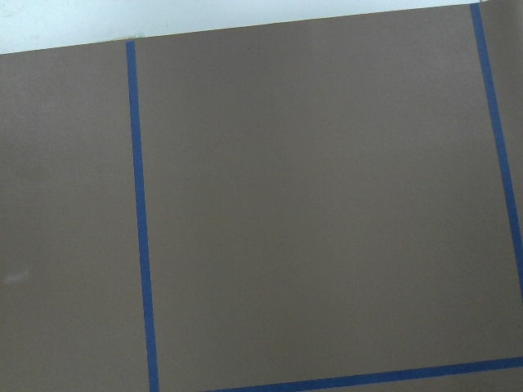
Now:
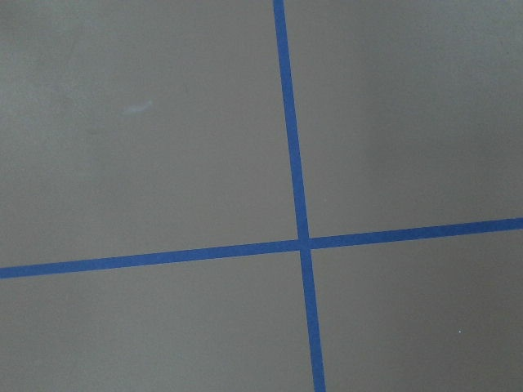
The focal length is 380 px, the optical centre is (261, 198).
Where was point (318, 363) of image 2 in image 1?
out of view
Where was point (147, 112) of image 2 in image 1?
[25, 280]
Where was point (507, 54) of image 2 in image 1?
[332, 232]
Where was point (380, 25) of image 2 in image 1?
[226, 206]
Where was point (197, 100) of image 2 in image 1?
[68, 270]
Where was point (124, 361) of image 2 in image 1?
out of view
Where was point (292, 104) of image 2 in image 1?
[150, 275]
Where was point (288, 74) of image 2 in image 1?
[146, 248]
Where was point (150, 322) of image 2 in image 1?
out of view
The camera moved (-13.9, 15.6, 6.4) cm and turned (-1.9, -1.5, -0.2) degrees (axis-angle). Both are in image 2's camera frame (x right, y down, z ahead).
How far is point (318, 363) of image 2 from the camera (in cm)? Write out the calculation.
Match in image 1: out of view, so can't triangulate
Estimated depth ≈ 33.5 cm
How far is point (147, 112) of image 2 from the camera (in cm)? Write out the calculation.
Match in image 1: (25, 280)
Lens distortion: small
With the camera's turn undone = (25, 280) rotated by (1.9, 1.5, 0.2) degrees = (40, 265)
Disparity in y = 265 − 112 = 153 px
Pixels from centre = 265 − 198 = 67 px
Depth = (focal length × move down − pixels from centre × move ahead) ÷ disparity = (380 × 15.6 − 67 × 6.4) ÷ 153 = (5928 − 428.8) ÷ 153 = 5499.2 ÷ 153 = 35.9 cm
